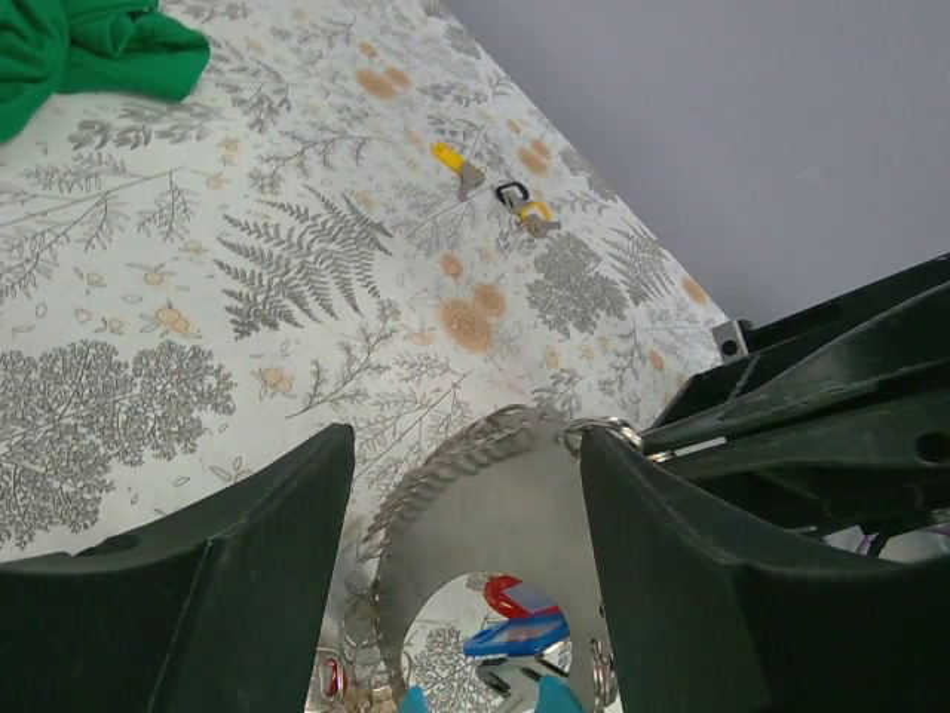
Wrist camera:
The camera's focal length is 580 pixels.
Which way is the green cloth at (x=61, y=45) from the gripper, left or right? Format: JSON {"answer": "left"}
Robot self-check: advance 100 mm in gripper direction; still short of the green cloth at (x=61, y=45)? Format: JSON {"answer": true}
